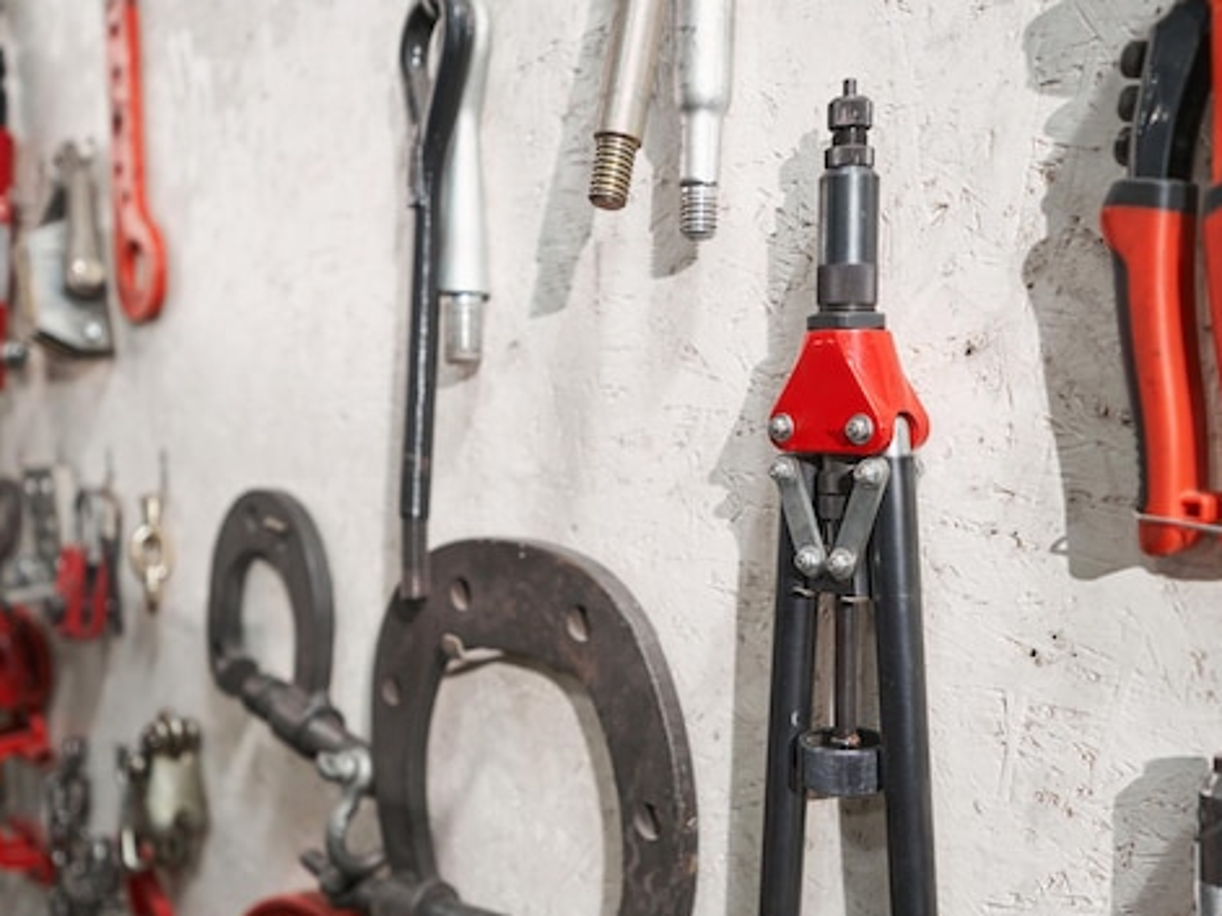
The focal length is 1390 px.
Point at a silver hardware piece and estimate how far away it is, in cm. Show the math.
Position in the image: (68, 265)
Endpoints: (68, 144), (71, 356)
Size in pixels = √((71 − 68)² + (356 − 144)²) = 212 px
Actual size ≈ 15.3 cm
Depth = focal length × actual size / size in pixels = 1390 × 15.3 / 212 = 100.3 cm
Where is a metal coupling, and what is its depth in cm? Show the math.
Position in the image: (849, 216)
Endpoints: (847, 325), (849, 79)
Size in pixels = √((849 − 847)² + (325 − 79)²) = 246 px
Actual size ≈ 9.7 cm
Depth = focal length × actual size / size in pixels = 1390 × 9.7 / 246 = 54.8 cm
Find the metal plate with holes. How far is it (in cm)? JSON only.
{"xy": [631, 727], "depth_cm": 64.0}
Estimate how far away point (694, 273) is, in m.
0.623
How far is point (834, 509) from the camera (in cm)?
55.2
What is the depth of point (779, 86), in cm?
59.1
